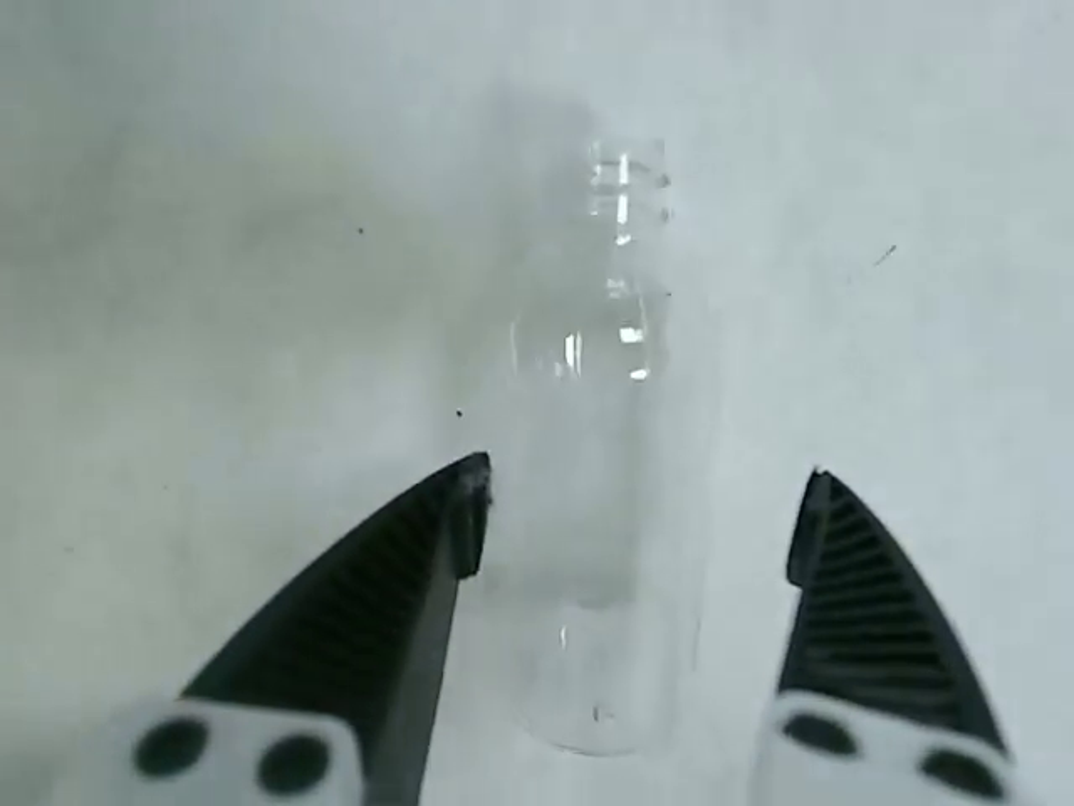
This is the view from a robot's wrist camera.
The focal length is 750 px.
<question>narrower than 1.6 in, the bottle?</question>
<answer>Yes</answer>
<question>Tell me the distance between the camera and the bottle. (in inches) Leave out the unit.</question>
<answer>7.3</answer>
